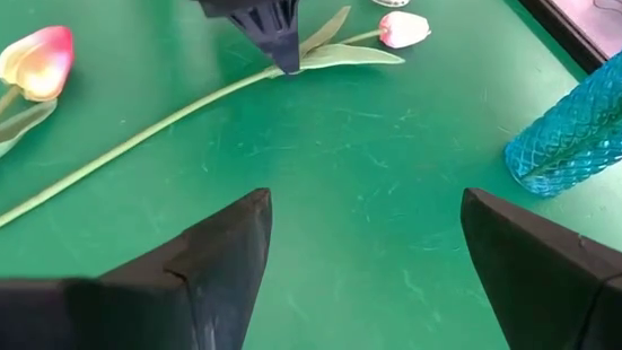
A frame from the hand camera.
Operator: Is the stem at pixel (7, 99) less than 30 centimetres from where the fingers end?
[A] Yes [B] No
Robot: [A]
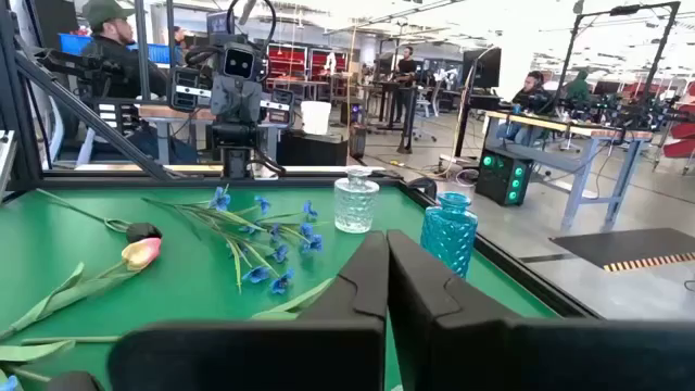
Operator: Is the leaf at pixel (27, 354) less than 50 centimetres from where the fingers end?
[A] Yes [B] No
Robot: [A]
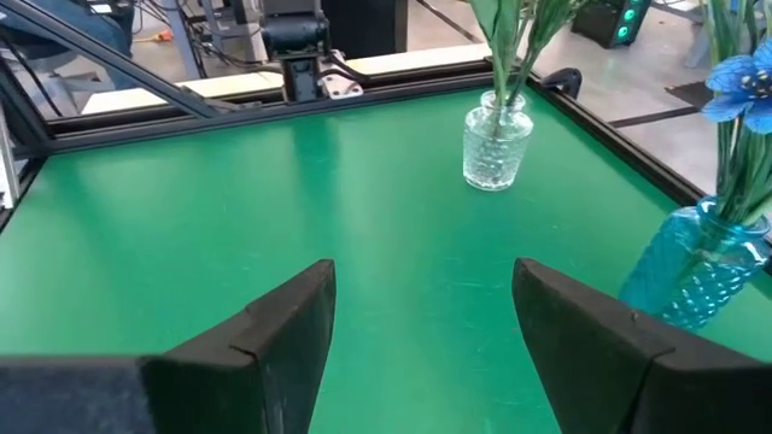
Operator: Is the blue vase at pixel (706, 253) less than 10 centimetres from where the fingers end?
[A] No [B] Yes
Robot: [A]
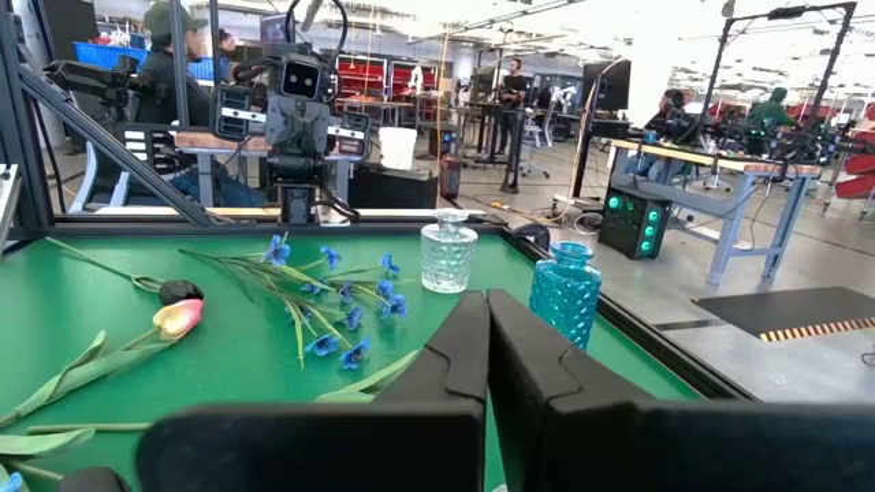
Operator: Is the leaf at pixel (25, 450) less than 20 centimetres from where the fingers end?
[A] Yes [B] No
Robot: [B]
